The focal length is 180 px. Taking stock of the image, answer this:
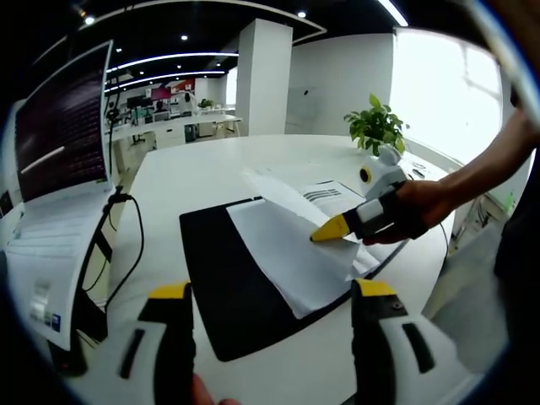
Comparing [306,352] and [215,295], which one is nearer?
[306,352]

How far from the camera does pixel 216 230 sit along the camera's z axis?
0.339 m

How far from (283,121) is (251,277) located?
3.205m

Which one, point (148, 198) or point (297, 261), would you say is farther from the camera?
point (148, 198)

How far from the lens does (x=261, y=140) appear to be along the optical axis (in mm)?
1024

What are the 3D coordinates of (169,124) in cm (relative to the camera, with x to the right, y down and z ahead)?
(-143.3, -109.1, 201.3)

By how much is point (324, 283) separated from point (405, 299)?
0.158 meters

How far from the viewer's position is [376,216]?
191 mm

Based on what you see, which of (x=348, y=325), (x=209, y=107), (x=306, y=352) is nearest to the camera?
(x=306, y=352)

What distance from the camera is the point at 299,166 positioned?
2.200 ft

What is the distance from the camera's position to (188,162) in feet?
2.182

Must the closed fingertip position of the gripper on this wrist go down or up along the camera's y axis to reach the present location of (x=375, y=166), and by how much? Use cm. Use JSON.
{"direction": "up", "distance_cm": 11.2}

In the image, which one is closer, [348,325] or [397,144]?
[348,325]

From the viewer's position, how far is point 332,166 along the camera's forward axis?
712 mm

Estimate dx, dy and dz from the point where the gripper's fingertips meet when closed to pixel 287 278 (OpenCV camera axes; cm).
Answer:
(2.0, 5.8, 13.8)

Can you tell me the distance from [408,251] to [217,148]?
87.6 cm

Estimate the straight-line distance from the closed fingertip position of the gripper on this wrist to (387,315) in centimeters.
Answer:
7.7

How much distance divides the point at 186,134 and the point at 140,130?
233.3cm

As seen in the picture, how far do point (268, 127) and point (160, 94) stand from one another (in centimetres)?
343.7

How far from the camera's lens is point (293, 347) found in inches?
6.44

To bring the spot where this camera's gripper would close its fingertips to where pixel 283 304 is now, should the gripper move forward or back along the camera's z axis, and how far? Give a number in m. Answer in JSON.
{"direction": "forward", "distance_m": 0.102}

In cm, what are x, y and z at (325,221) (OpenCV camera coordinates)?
(11.7, 4.1, 37.4)

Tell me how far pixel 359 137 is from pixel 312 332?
0.988 meters

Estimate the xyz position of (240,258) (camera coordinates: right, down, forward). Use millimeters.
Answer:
(-52, 94, 285)

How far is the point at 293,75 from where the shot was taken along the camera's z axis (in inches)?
122.27

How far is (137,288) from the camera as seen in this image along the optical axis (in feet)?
0.652

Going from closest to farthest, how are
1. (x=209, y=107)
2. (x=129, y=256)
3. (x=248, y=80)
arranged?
1. (x=129, y=256)
2. (x=248, y=80)
3. (x=209, y=107)
